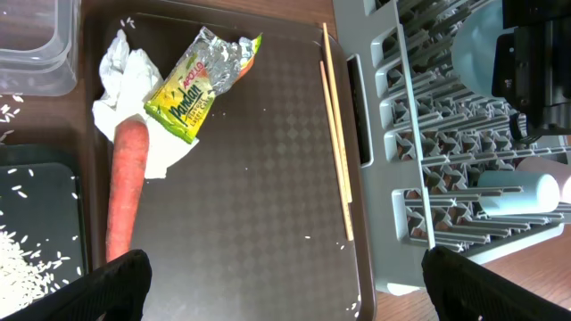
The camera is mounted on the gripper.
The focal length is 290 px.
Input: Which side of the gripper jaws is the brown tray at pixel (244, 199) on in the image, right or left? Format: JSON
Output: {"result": "left"}
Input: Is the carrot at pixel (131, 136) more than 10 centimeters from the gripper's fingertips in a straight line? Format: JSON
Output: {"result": true}
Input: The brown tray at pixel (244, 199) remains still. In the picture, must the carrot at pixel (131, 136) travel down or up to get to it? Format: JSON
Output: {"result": "down"}
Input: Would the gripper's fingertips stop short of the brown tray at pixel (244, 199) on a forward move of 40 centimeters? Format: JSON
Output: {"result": false}
